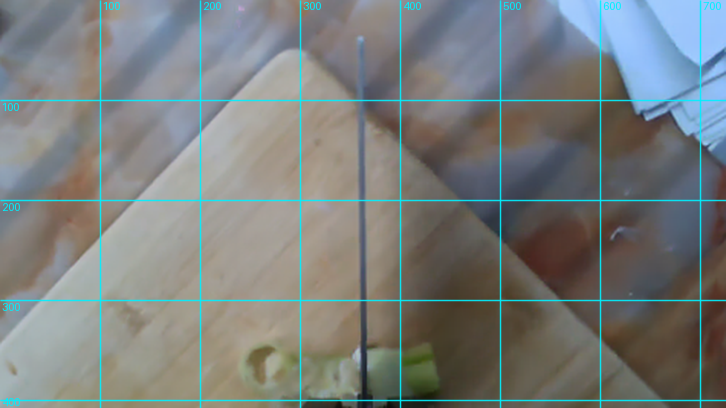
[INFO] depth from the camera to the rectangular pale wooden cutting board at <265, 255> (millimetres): 290
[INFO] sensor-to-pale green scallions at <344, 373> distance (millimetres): 294
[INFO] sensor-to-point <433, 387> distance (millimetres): 294
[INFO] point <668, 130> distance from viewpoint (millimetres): 302
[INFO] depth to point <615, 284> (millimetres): 309
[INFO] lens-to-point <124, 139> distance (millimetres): 304
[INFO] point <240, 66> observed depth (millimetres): 300
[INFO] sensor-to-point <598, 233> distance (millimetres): 307
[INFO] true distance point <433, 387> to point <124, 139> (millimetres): 171
